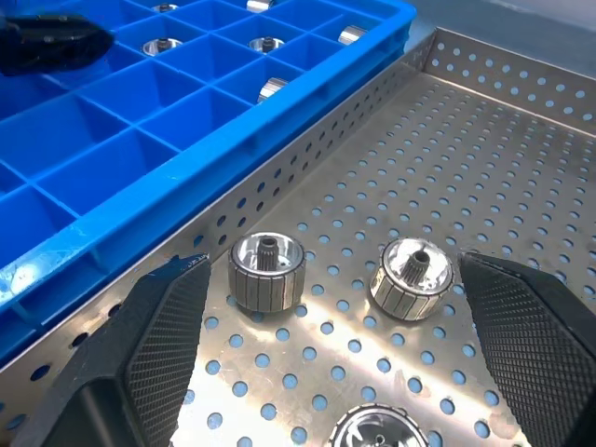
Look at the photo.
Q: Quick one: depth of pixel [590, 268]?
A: Approximately 22.3 centimeters.
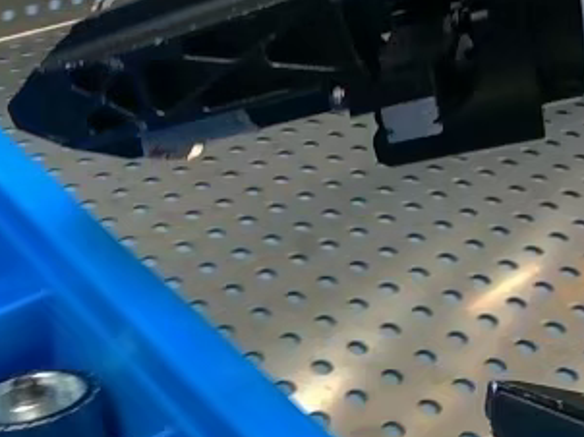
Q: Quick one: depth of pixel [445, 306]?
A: Approximately 27.3 centimeters.
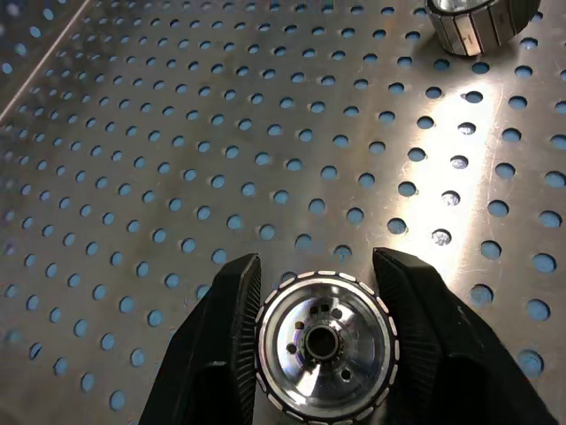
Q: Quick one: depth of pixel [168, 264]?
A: Approximately 14.1 centimeters.
